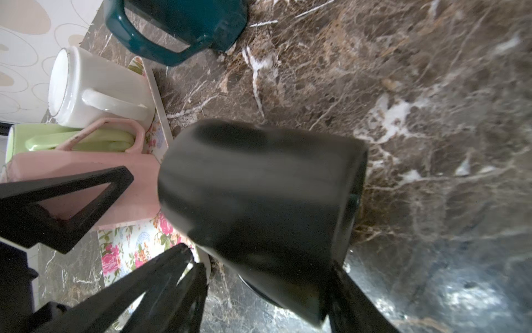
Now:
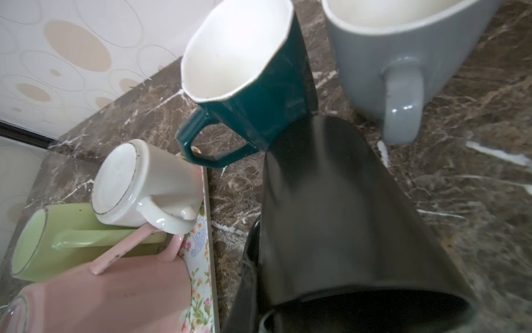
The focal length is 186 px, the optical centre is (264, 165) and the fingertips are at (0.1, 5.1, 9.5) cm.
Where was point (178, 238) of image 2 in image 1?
[139, 133]
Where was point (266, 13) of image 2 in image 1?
out of view
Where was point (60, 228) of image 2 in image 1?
[29, 136]
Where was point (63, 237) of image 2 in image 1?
[32, 140]
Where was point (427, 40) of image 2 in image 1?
out of view
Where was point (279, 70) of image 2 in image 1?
out of view
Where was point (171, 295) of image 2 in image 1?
[142, 174]
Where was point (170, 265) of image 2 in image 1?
[139, 156]
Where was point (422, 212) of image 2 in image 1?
[314, 10]
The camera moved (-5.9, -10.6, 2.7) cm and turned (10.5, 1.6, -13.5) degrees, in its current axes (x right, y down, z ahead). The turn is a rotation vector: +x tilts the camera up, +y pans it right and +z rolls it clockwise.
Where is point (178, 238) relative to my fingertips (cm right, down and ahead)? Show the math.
In image 1: (139, 133)
Lens distortion: small, but non-square pixels can throw off triangulation
Depth by eye: about 20.9 cm
Right of the camera: about -9.8 cm
Down from the camera: about 7.7 cm
From the fingertips = (right, down, depth) - fingertips = (-9.8, 7.7, 20.9) - (0.1, 5.1, 9.5) = (-9.9, 2.6, 11.4) cm
Between the fingers? no
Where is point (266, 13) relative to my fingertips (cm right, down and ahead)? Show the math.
In image 1: out of view, so can't triangulate
Depth by eye: about 11.8 cm
Right of the camera: about 0.1 cm
Down from the camera: about -9.0 cm
From the fingertips = (right, down, depth) - fingertips = (0.1, -9.0, 11.8) - (0.1, 5.1, 9.5) = (0.0, -14.1, 2.3) cm
Between the fingers? no
